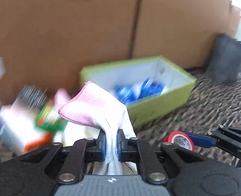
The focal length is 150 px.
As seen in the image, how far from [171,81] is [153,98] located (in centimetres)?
17.8

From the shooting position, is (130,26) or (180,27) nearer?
(130,26)

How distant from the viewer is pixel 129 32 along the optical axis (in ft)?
1.29

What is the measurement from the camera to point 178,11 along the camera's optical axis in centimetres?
42.5

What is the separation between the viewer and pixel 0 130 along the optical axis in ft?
0.90

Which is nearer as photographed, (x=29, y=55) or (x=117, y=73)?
(x=29, y=55)

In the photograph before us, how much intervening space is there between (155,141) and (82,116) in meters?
0.23

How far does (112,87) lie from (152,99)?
6.34 inches

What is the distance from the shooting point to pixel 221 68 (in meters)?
0.60

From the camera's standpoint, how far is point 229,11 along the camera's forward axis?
58.6 centimetres

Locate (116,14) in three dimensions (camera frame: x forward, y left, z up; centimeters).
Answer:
(34.0, 0.7, 20.9)

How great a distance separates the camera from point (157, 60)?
48.2cm

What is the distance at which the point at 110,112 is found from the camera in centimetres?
15.2

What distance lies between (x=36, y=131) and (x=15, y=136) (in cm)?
4.7

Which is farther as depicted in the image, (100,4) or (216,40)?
(216,40)

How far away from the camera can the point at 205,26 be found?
0.54 m

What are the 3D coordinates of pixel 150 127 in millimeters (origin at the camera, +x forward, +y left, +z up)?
(370, -74, -72)
